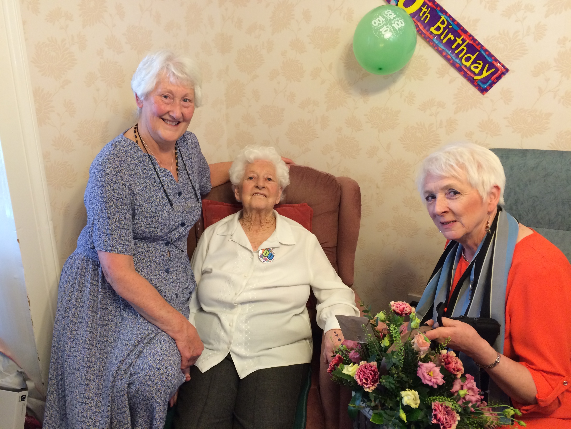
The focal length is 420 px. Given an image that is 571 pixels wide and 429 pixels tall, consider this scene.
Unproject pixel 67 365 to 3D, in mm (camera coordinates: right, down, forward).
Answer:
(-755, 522, 1451)

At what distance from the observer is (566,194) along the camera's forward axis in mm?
1613

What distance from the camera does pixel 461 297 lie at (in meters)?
1.34

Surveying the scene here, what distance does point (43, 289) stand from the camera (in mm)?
1695

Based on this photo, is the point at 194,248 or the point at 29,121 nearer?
the point at 29,121

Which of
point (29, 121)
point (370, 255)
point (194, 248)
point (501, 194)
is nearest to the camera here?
point (501, 194)

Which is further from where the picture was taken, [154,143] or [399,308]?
[154,143]

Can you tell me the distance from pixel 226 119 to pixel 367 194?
1004 mm

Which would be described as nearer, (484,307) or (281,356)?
(484,307)

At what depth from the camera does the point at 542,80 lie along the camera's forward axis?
1.77 metres

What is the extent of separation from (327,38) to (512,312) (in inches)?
63.5

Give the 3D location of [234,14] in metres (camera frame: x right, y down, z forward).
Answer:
(-0.29, -1.15, 2.41)

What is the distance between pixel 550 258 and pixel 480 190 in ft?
0.87

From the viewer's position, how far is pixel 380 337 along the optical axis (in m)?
1.09

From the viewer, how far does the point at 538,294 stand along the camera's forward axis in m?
1.14

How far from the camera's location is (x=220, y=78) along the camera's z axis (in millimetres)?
2525

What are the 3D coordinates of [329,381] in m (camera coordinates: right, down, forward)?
(0.14, 0.55, 1.38)

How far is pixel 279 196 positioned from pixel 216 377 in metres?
0.78

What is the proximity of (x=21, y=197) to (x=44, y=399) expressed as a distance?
0.87 metres

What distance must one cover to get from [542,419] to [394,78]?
154 cm

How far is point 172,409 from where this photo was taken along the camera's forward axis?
153 centimetres

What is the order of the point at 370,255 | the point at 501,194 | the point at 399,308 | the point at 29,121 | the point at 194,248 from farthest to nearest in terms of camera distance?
the point at 370,255 > the point at 194,248 > the point at 29,121 > the point at 501,194 > the point at 399,308

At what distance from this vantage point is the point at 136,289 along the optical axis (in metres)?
1.42
